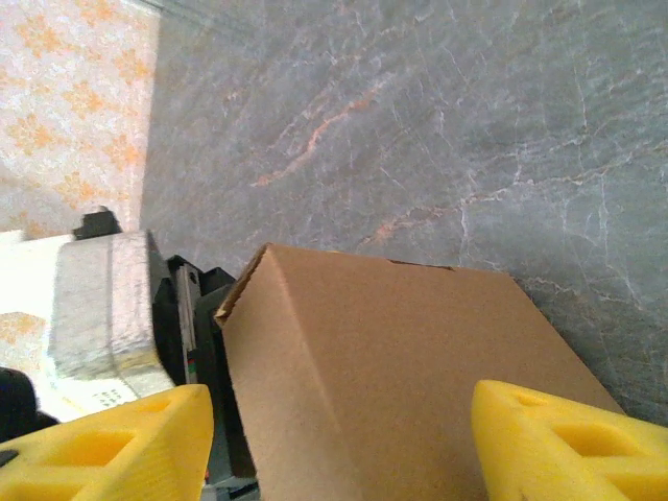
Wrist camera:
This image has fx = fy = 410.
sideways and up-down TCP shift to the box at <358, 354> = 0.5 cm right, then 0.2 cm up
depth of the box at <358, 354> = 10.5 cm
